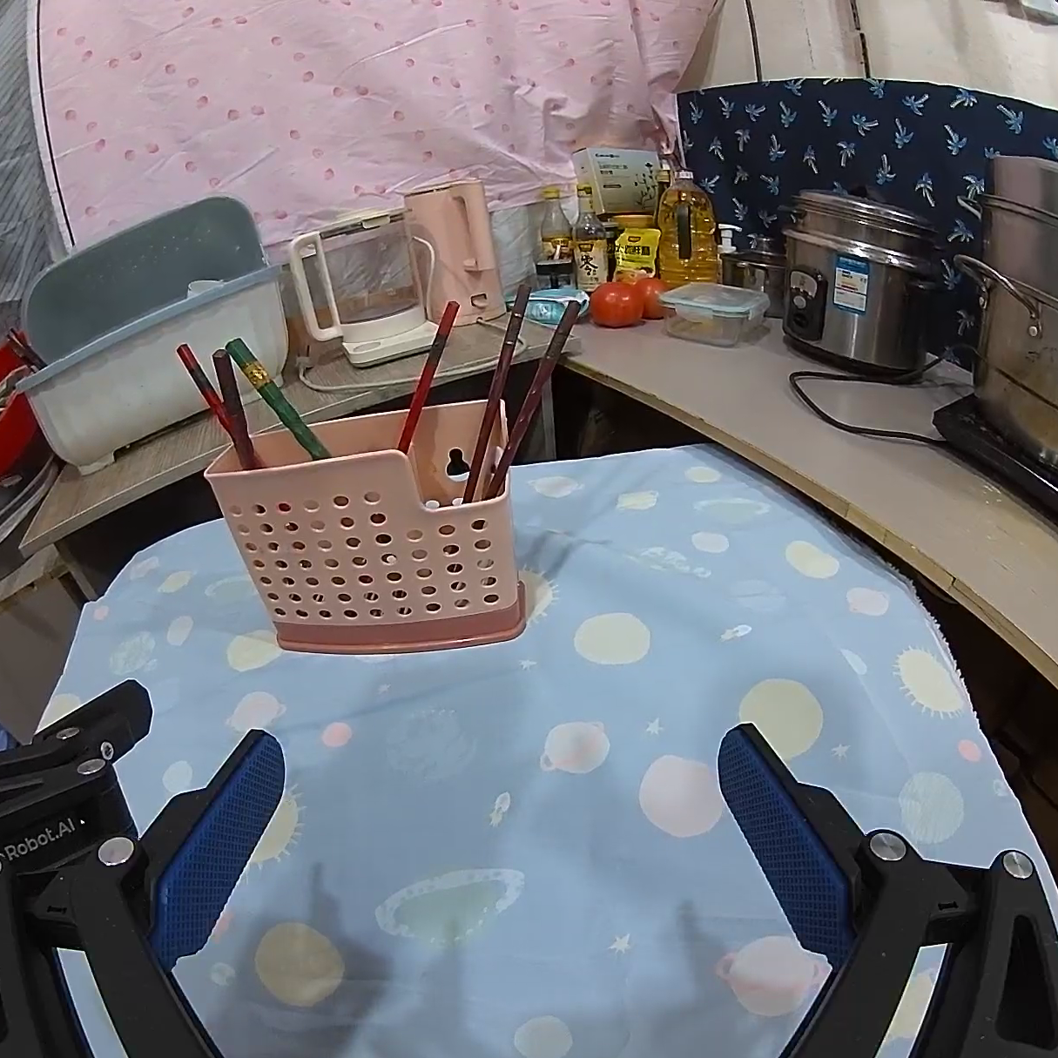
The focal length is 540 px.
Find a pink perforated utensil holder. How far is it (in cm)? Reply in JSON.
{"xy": [347, 552], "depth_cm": 32.0}
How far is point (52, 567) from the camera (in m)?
0.572
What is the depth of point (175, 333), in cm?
53.9
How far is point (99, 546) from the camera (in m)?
0.601
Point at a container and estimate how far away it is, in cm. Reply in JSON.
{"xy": [709, 312], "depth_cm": 67.1}
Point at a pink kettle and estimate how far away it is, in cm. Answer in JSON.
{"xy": [448, 214], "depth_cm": 68.5}
